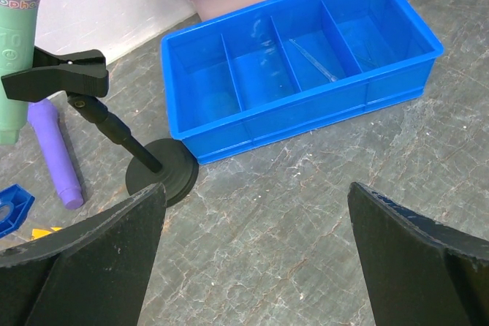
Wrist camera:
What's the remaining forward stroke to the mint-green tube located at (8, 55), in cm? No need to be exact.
13 cm in the pointing direction.
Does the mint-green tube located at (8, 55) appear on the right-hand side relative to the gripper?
no
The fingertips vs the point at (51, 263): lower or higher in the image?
The fingertips are higher in the image.
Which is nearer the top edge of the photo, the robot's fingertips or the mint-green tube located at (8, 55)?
The mint-green tube located at (8, 55) is closer to the top edge than the robot's fingertips.
